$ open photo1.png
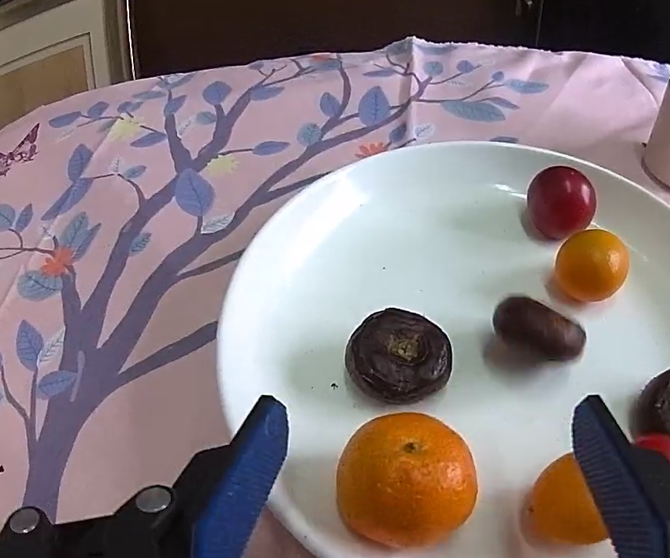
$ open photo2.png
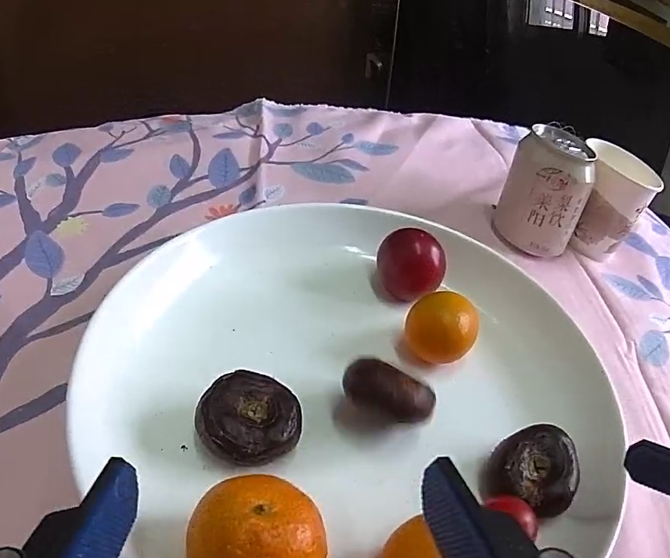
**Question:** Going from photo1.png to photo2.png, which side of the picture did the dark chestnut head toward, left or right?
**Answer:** left

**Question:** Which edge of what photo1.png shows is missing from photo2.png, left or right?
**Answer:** left

